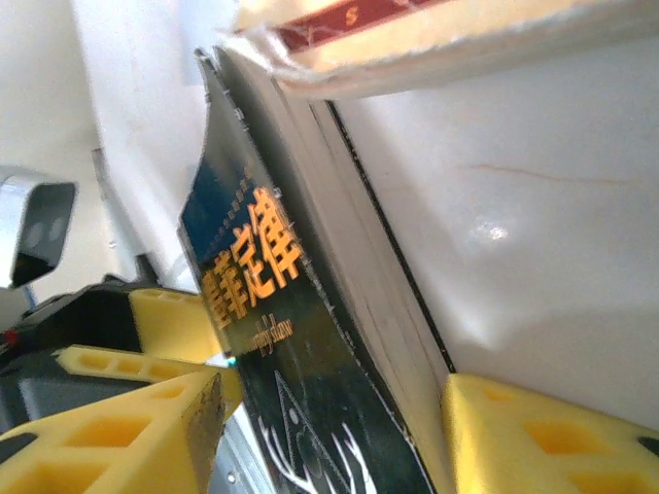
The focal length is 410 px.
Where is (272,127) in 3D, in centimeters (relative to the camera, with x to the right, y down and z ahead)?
(-1.4, -3.0, 10.1)

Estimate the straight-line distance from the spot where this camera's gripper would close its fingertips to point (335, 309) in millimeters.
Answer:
19

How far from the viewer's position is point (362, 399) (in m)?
0.097

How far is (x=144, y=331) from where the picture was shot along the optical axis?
21.8 centimetres

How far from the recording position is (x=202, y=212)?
0.513ft

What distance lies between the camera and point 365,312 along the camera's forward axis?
0.304ft

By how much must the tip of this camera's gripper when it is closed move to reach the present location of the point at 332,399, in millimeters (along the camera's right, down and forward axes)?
(0, 8, 16)

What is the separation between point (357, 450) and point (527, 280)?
0.212ft

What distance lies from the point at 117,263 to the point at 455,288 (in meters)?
0.672

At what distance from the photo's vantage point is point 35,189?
15.3 centimetres

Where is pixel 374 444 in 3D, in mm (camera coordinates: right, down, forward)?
(11, 48, 98)

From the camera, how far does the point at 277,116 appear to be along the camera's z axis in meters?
0.100

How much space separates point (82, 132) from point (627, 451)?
599 mm

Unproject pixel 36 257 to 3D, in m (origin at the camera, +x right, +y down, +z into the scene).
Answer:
(-0.120, 0.004, 0.165)

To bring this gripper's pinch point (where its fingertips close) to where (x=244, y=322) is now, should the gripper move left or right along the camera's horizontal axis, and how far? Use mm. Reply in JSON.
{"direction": "left", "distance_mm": 33}

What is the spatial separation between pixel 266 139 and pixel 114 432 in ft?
0.236

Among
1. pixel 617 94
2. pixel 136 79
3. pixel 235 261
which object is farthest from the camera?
pixel 136 79

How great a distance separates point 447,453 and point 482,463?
0.022 metres

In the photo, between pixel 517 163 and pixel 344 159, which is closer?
pixel 517 163

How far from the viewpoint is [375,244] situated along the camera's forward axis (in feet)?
0.320

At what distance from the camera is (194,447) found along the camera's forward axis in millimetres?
75

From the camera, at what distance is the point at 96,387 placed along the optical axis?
12.6 centimetres

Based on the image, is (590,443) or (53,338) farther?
(53,338)

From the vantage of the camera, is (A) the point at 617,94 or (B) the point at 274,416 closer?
(A) the point at 617,94

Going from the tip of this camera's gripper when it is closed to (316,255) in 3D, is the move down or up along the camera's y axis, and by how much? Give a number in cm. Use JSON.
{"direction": "up", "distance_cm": 3.2}

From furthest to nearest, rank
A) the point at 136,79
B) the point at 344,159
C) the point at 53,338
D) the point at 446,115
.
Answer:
the point at 136,79 → the point at 53,338 → the point at 344,159 → the point at 446,115

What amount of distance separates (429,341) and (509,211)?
0.123 ft
